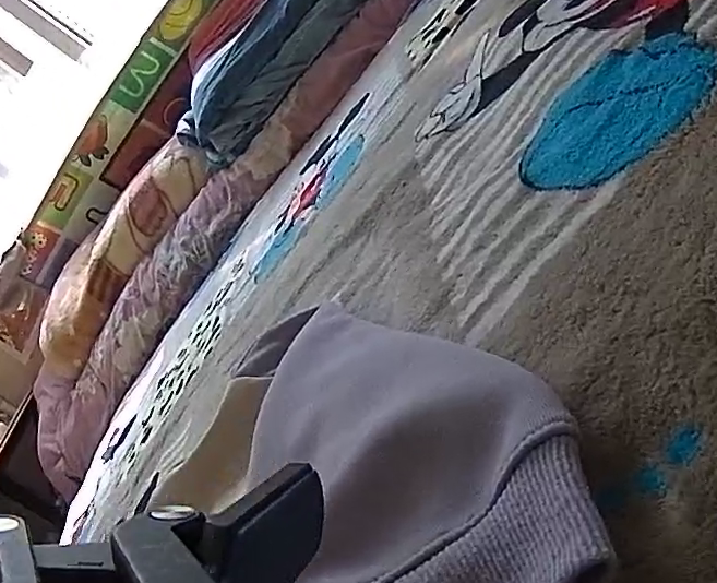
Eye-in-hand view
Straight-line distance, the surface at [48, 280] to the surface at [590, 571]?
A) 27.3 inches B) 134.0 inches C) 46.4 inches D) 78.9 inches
D
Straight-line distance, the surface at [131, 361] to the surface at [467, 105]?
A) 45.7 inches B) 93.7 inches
A
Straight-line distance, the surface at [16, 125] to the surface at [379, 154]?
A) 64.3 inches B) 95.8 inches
A
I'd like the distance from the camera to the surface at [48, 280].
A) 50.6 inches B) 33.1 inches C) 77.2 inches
C
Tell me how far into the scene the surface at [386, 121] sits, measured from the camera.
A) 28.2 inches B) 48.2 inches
A
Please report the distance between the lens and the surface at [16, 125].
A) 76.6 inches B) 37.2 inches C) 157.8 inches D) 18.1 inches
A
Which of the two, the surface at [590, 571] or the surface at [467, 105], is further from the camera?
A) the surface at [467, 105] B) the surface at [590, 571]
A
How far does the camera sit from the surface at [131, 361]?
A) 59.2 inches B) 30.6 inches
A
